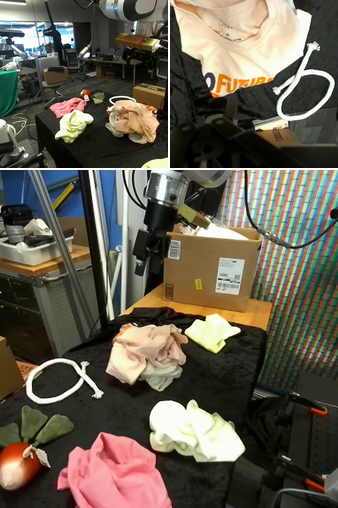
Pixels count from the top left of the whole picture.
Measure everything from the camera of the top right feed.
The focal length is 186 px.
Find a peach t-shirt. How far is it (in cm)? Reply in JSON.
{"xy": [242, 53], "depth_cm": 32.4}
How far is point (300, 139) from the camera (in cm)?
209.9
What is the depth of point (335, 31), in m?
0.478
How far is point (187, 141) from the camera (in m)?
0.096
